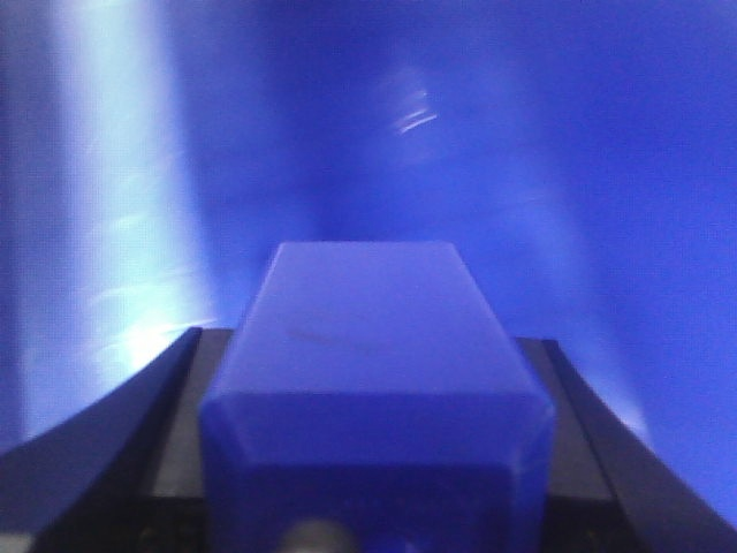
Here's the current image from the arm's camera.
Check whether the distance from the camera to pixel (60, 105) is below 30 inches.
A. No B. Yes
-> B. Yes
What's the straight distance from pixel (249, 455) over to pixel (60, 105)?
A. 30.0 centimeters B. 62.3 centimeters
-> A. 30.0 centimeters
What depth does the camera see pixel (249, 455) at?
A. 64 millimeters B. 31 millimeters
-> A. 64 millimeters
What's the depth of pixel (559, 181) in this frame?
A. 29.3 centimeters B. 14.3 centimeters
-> A. 29.3 centimeters
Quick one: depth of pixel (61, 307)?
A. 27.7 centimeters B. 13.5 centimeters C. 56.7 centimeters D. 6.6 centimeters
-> A. 27.7 centimeters
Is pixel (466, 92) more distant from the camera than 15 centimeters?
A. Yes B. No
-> A. Yes
